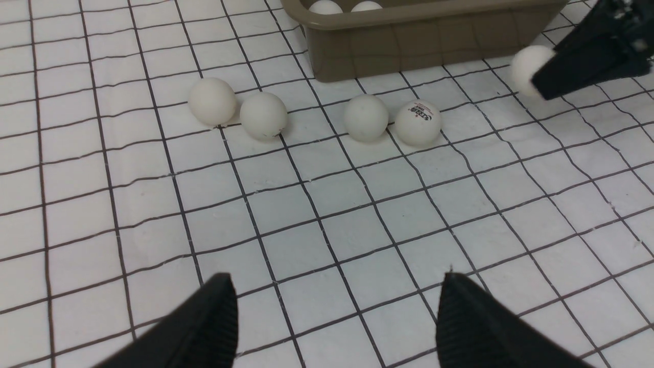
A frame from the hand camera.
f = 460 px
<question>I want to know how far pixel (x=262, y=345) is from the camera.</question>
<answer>30.4 centimetres</answer>
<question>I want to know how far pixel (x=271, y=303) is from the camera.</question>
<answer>32.1 centimetres</answer>
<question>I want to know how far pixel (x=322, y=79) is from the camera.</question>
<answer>45.5 centimetres</answer>
